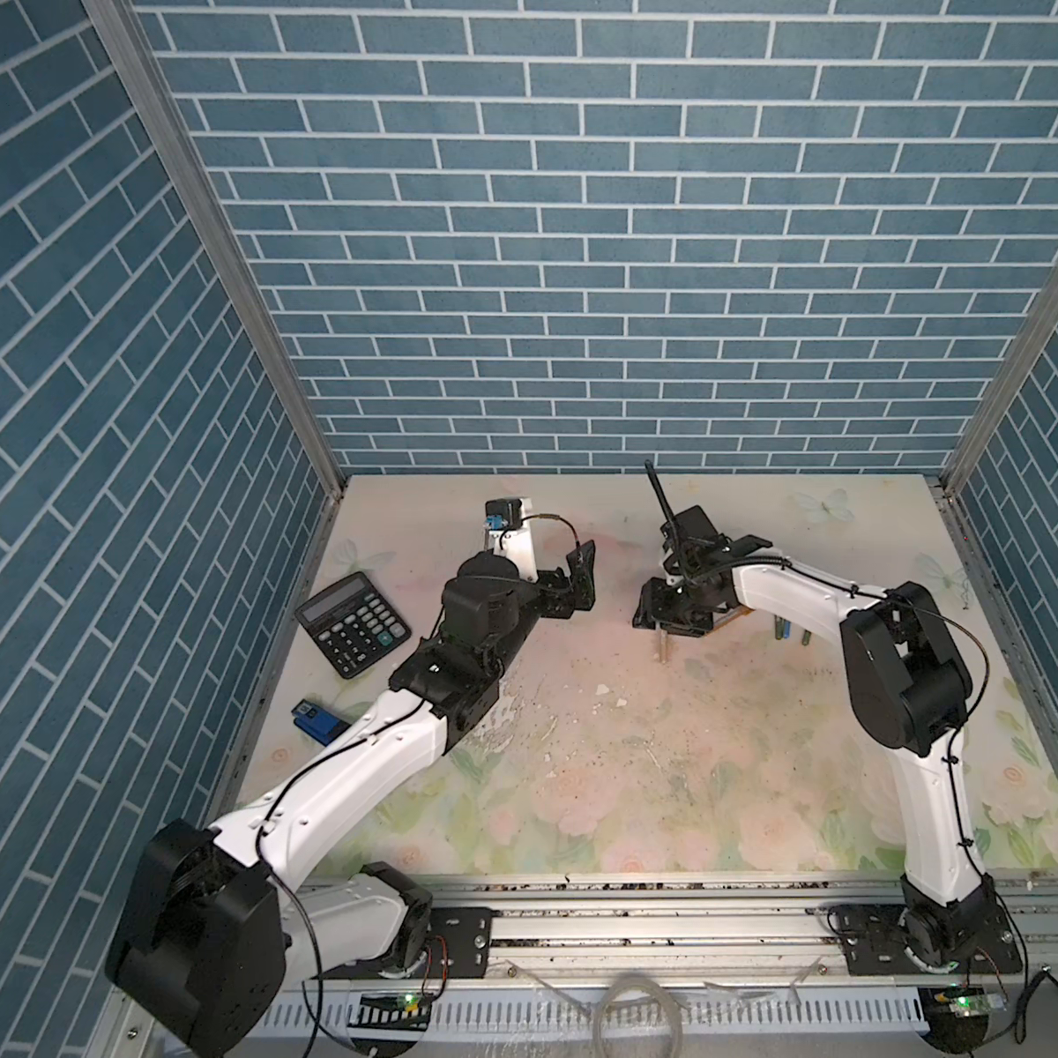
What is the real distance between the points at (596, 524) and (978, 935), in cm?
78.5
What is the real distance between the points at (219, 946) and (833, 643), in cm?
52.9
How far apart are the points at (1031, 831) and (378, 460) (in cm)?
119.4
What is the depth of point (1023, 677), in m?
1.020
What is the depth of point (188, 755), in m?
0.851
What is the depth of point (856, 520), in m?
1.190
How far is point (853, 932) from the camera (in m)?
0.756
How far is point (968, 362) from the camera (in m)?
1.076
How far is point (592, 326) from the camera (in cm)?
101.5
